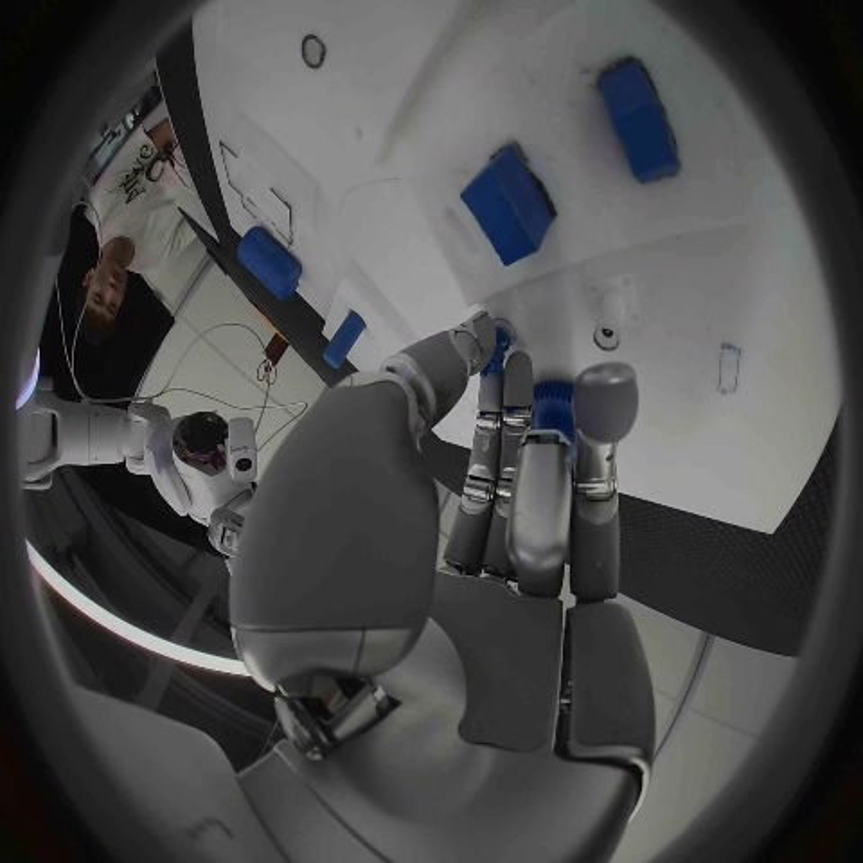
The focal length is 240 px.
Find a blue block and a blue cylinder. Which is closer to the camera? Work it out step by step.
Blue block: pixel (507, 202), depth ≈ 4.7 cm
Blue cylinder: pixel (346, 337), depth ≈ 17.1 cm
Depths: 4.7 < 17.1
Answer: blue block
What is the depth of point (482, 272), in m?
0.091
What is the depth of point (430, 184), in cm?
7.2
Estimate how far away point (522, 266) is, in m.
0.078
